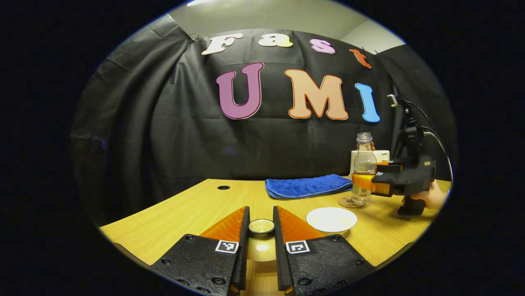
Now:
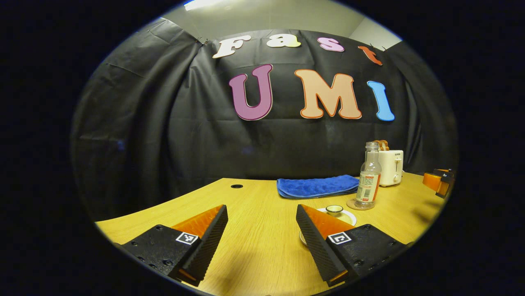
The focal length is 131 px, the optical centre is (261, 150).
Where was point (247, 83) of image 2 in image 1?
[235, 81]
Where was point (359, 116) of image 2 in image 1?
[346, 117]
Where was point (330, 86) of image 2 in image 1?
[319, 87]
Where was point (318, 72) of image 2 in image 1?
[308, 72]
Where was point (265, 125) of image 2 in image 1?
[252, 124]
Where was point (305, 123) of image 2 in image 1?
[293, 123]
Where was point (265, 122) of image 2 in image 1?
[251, 121]
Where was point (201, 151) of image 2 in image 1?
[184, 151]
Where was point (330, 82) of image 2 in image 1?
[319, 83]
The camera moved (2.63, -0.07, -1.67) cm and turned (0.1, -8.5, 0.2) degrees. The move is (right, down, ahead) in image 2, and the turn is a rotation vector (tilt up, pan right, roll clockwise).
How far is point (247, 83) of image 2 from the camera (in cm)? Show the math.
Match in image 1: (235, 81)
Lens distortion: too large to triangulate
Depth by eye ≈ 60.9 cm
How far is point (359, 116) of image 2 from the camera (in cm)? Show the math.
Match in image 1: (346, 117)
Lens distortion: too large to triangulate
Depth by eye ≈ 51.7 cm
